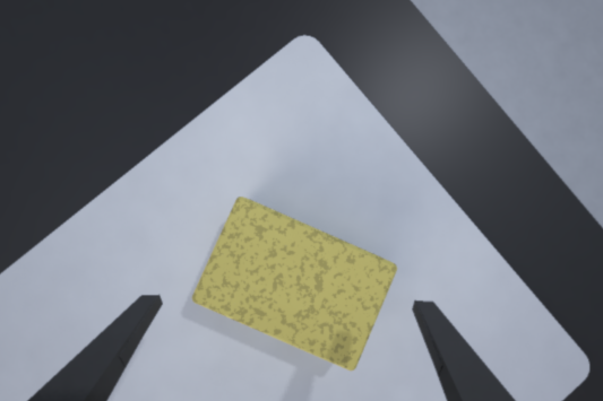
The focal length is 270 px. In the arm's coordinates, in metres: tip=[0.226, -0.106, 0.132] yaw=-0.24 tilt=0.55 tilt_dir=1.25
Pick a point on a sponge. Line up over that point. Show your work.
Sponge: at (295, 282)
Going straight down, the gripper lands at: (288, 278)
Gap right in the image ≈ 0.004 m
Gap up in the image ≈ -0.003 m
Image right, in the arm's axes = (cos(yaw), sin(yaw)) = (cos(-0.24), sin(-0.24)) = (0.971, -0.238)
Image up, in the arm's axes = (-sin(yaw), cos(yaw)) = (0.238, 0.971)
Move = gap right × image right + gap up × image up = 0.004 × (0.971, -0.238) + (-0.003) × (0.238, 0.971) = (0.003, -0.004) m
New position = tip + move = (0.226, -0.106) + (0.003, -0.004) = (0.229, -0.110) m
Distance to move = √(0.003² + (-0.004)²) = 0.005 m
Lined up to begin with (within 0.02 m)? 0.005 < 0.02, so yes
